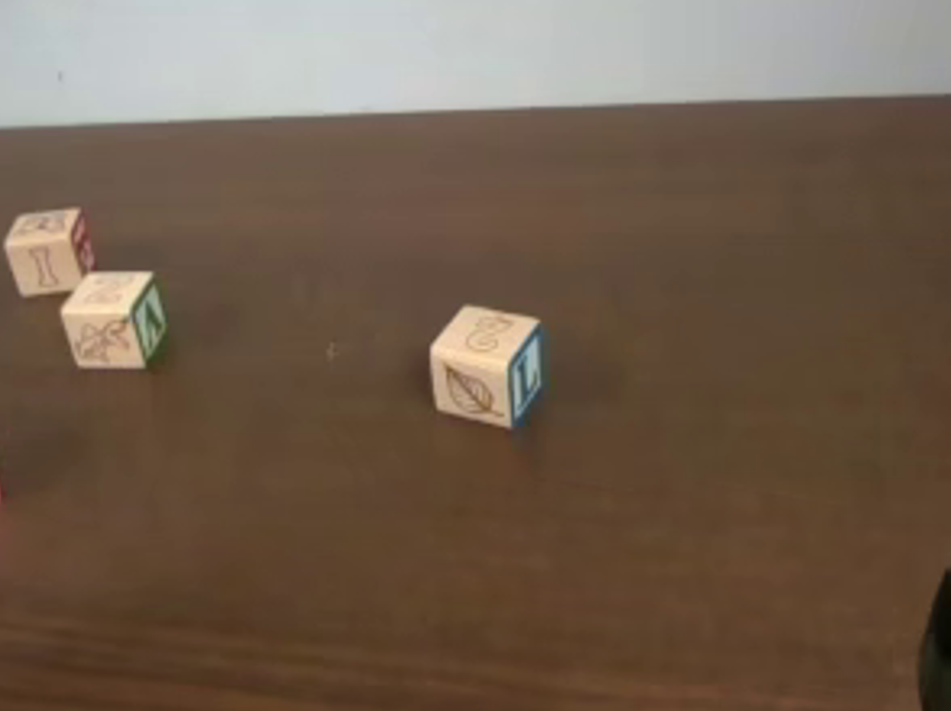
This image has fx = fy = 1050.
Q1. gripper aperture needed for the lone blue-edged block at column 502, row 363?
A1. 3.9 centimetres

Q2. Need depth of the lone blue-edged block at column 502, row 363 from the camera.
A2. 36.4 centimetres

